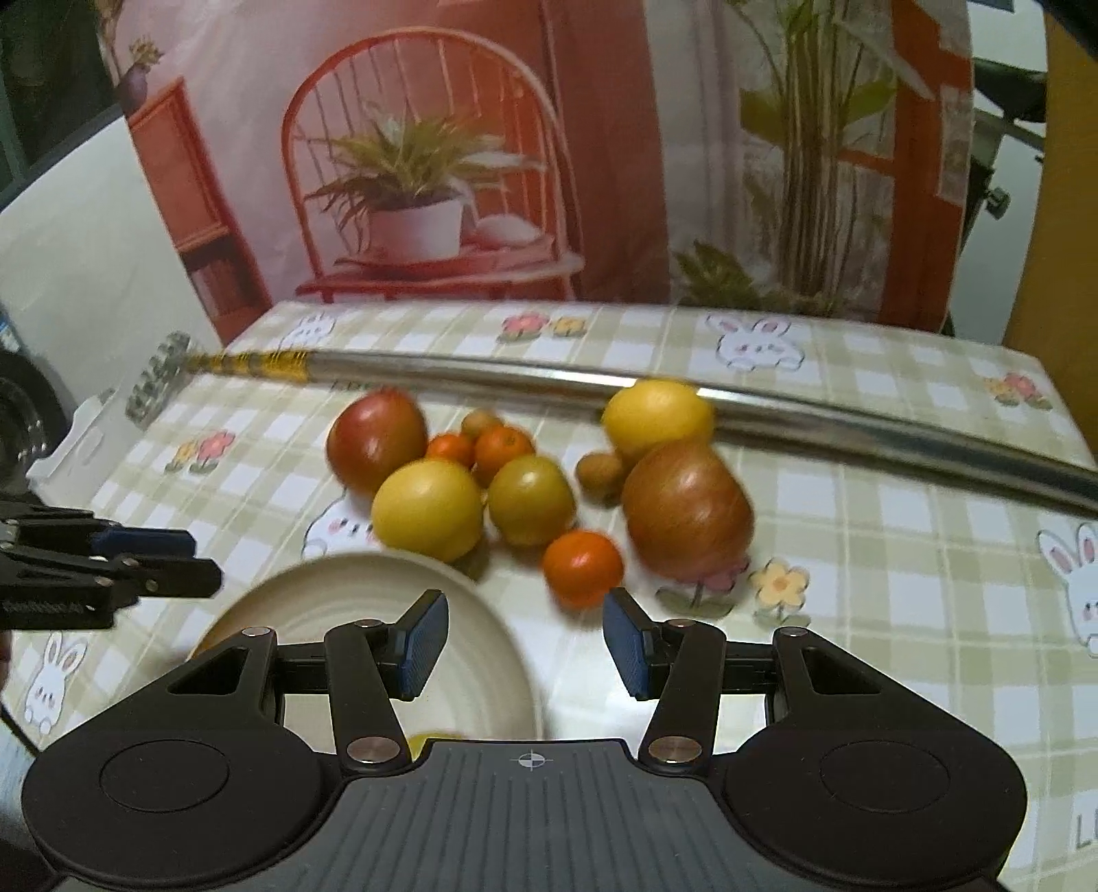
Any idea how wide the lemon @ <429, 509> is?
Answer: Roughly 57 millimetres
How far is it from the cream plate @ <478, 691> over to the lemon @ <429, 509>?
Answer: Roughly 90 millimetres
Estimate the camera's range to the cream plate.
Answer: Roughly 212 millimetres
